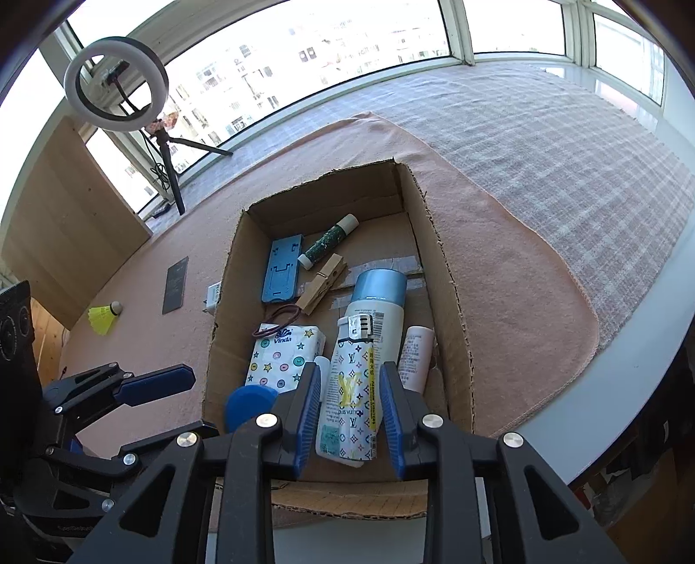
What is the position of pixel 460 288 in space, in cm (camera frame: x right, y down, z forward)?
(9.4, -1.1, 21.1)

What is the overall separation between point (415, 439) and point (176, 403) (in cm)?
29.3

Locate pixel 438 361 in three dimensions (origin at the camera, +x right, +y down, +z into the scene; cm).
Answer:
(6.6, 4.4, 18.5)

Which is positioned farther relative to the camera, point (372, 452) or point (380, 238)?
point (380, 238)

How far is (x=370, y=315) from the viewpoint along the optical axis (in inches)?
7.06

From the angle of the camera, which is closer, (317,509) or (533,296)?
(317,509)

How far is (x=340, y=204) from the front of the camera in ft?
0.84

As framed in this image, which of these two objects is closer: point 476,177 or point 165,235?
point 476,177

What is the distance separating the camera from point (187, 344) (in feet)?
0.93

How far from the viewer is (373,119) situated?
38.7 cm

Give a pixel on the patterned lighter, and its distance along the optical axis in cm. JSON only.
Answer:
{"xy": [350, 399], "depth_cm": 15.7}

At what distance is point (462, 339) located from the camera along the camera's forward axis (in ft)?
0.43

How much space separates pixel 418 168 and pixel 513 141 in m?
0.16

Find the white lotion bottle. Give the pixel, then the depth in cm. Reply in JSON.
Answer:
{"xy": [382, 304], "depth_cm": 18.9}

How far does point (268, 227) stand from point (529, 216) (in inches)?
11.07

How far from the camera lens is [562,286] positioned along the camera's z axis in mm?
179

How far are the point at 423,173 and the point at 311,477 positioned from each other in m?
0.33

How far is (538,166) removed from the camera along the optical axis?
0.25 metres

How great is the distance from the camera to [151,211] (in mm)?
549
